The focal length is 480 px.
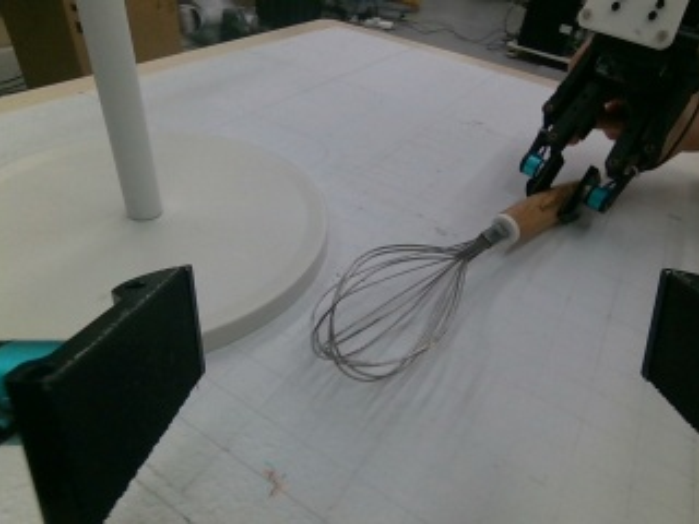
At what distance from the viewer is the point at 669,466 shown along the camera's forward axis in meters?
0.193

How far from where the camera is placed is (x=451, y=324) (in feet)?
0.810

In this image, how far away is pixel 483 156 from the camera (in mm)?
414

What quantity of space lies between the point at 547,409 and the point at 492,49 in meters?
3.333

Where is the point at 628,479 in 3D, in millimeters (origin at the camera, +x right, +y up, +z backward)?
(114, -89, -187)

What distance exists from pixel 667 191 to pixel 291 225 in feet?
1.102

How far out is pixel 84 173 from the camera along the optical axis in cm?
30.3

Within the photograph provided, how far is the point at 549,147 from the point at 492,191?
0.052 m

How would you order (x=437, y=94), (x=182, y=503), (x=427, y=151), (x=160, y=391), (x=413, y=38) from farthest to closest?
(x=413, y=38) → (x=437, y=94) → (x=427, y=151) → (x=182, y=503) → (x=160, y=391)

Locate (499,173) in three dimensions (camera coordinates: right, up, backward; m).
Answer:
(0.125, 0.074, -0.390)

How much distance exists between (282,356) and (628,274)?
0.746ft

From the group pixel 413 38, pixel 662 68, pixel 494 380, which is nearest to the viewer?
pixel 494 380

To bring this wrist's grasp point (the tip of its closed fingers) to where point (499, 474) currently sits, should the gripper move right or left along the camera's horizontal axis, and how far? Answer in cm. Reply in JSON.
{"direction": "right", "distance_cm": 4.3}

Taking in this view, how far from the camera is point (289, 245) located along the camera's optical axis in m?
0.269

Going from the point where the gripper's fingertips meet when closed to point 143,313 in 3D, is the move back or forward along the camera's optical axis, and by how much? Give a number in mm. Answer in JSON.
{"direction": "back", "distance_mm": 36}

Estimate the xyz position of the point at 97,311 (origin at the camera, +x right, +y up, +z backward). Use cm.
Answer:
(-11.2, -2.2, -21.7)

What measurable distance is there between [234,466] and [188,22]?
251.3 cm

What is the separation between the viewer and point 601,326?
25.7 cm

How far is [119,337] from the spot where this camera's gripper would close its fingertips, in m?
0.065

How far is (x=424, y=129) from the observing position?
17.44 inches

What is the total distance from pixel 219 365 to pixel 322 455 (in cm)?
6.2

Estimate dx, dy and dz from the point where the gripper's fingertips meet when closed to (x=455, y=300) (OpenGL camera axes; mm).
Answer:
(43, -14, -150)

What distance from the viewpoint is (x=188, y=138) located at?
0.354 meters

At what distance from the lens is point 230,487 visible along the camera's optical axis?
172 millimetres

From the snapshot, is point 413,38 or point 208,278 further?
point 413,38

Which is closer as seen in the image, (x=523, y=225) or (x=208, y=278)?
(x=208, y=278)

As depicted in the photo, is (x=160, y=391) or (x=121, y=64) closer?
(x=160, y=391)
